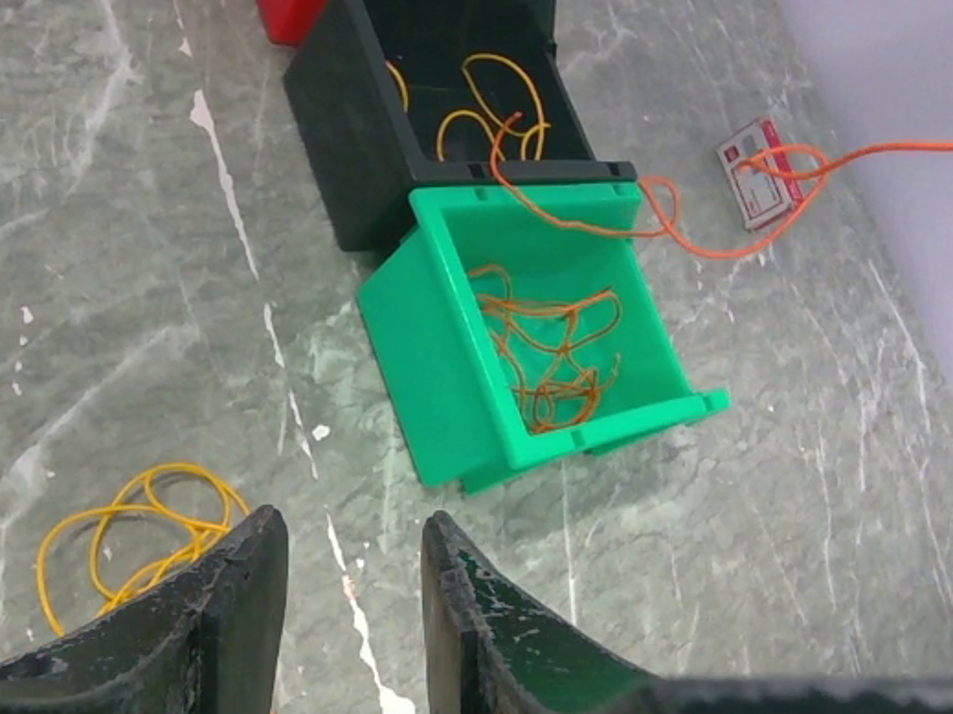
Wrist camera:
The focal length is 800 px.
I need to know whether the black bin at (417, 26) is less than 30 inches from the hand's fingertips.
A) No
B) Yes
B
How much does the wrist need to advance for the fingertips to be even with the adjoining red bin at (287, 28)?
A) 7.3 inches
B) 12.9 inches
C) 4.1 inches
B
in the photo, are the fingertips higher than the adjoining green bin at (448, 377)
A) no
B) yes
A
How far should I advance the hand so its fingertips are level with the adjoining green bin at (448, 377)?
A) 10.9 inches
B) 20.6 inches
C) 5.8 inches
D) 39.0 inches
C
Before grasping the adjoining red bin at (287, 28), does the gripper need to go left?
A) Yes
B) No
A
